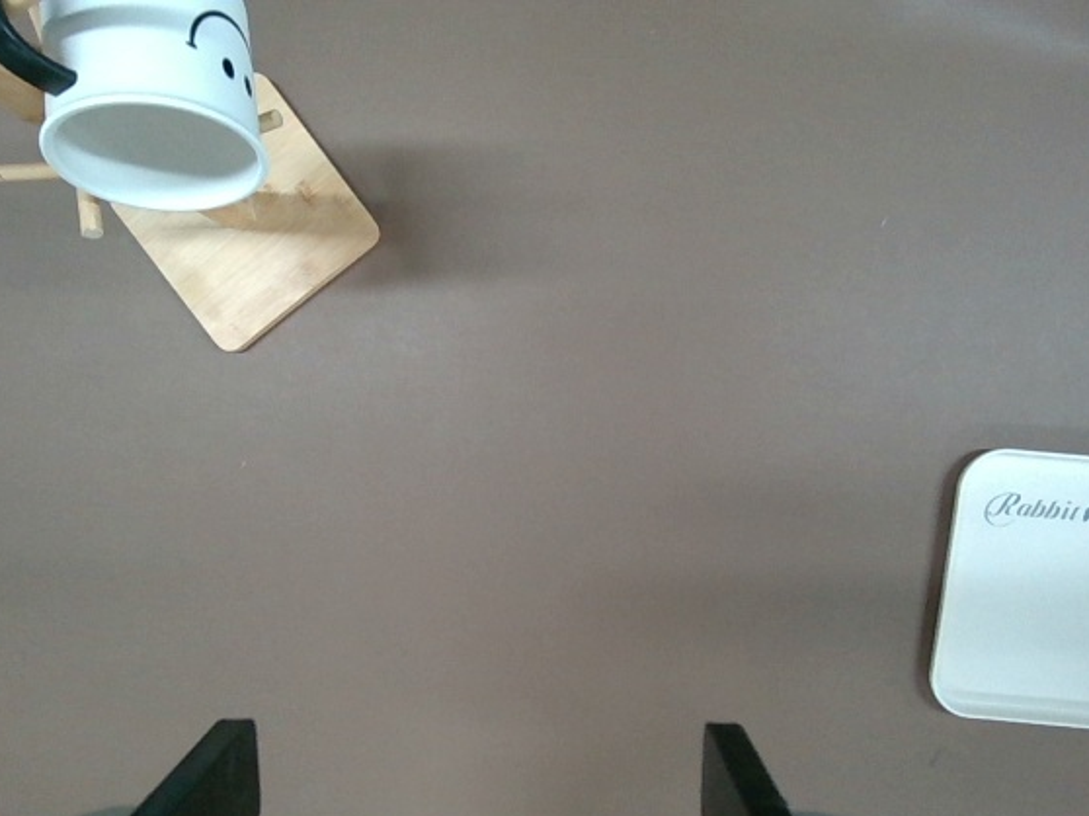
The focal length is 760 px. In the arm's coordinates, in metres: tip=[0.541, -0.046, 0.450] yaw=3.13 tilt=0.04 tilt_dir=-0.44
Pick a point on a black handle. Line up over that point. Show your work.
Black handle: pixel (2, 40)
Spot straight below the gripper: (535, 513)
Error right in the picture ≈ -0.183 m
Error up in the picture ≈ 0.216 m
Picture right, in the arm's axes = (cos(yaw), sin(yaw)) = (cos(3.13), sin(3.13)) = (-1.000, 0.012)
Picture up, in the arm's axes = (-sin(yaw), cos(yaw)) = (-0.012, -1.000)
Move = error right × picture right + error up × picture up = -0.183 × (-1.000, 0.012) + 0.216 × (-0.012, -1.000) = (0.180, -0.218) m
Goal = tip + move = (0.541, -0.046) + (0.180, -0.218) = (0.721, -0.264) m
Length of the move = √(0.180² + (-0.218)²) = 0.283 m
Lined up before moving (within 0.02 m)? 0.283 ≥ 0.02, so no
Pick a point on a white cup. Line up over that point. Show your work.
White cup: pixel (145, 79)
Spot straight below the gripper: (535, 513)
Error right in the picture ≈ -0.142 m
Error up in the picture ≈ 0.211 m
Picture right, in the arm's axes = (cos(yaw), sin(yaw)) = (cos(3.13), sin(3.13)) = (-1.000, 0.012)
Picture up, in the arm's axes = (-sin(yaw), cos(yaw)) = (-0.012, -1.000)
Move = error right × picture right + error up × picture up = -0.142 × (-1.000, 0.012) + 0.211 × (-0.012, -1.000) = (0.139, -0.213) m
Goal = tip + move = (0.541, -0.046) + (0.139, -0.213) = (0.680, -0.259) m
Length of the move = √(0.139² + (-0.213)²) = 0.254 m
Lined up before moving (within 0.02 m)? 0.254 ≥ 0.02, so no
